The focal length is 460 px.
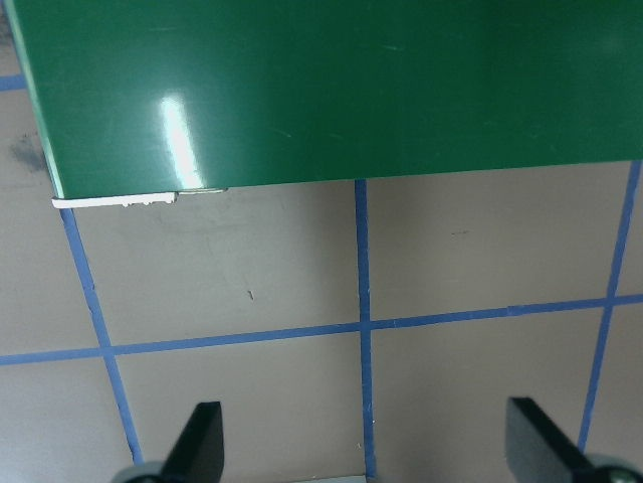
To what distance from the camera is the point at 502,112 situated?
304 mm

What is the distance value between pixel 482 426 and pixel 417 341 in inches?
5.39

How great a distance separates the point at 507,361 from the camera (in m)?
0.470

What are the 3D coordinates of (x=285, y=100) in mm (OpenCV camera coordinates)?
(-26, -87, 290)

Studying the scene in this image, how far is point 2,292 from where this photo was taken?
0.399m

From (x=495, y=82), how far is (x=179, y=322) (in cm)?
32.6

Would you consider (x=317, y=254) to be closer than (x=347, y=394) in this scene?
Yes

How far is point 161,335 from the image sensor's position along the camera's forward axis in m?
0.428

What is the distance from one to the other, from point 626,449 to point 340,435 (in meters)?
0.335

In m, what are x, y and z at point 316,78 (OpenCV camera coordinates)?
(-0.006, -0.099, 0.288)

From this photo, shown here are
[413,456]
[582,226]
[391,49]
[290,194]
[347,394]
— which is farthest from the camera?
[413,456]

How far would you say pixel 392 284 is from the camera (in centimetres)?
42.7

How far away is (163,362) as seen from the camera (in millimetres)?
438

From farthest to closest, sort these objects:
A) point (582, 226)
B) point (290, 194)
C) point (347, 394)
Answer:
point (347, 394)
point (582, 226)
point (290, 194)

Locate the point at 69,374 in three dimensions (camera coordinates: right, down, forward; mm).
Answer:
(-242, 128, 435)

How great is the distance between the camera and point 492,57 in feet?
0.957

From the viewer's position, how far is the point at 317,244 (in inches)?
16.01

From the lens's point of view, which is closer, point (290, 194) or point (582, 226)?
point (290, 194)

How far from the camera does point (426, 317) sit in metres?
0.443

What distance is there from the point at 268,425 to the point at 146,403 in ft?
0.404

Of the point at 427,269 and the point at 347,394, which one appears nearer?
the point at 427,269

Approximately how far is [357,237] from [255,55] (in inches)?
7.14

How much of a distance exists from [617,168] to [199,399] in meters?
0.441
